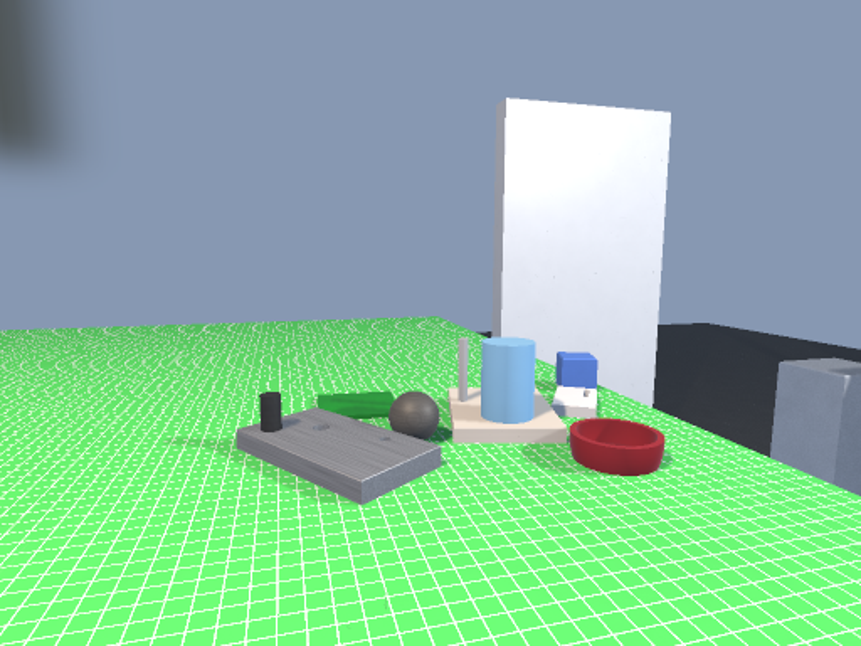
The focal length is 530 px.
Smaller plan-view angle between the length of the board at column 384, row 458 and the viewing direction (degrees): 50
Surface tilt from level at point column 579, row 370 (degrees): 90
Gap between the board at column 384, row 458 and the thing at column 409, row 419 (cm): 0.5
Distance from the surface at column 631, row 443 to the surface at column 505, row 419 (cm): 9.6
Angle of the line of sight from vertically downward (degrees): 82
